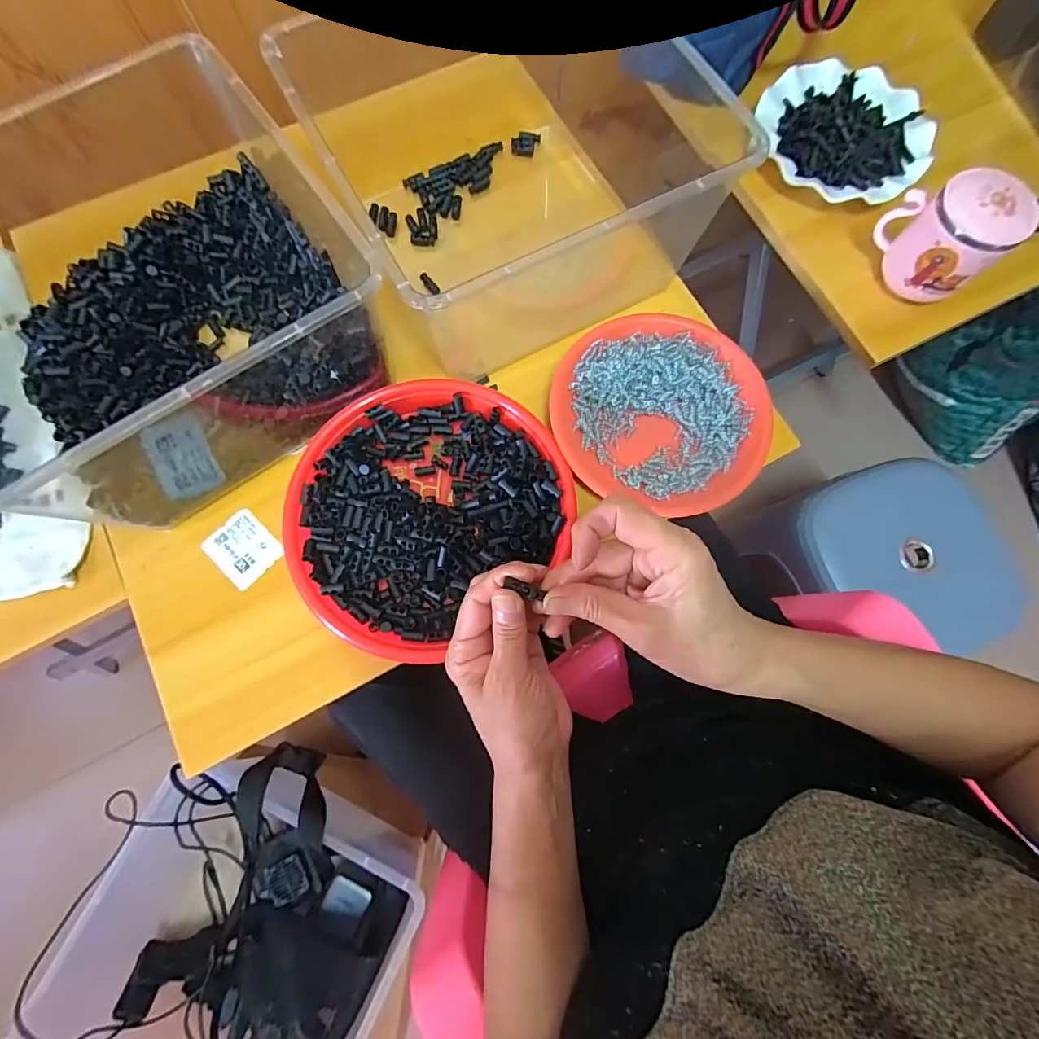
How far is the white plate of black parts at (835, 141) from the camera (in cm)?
50.1
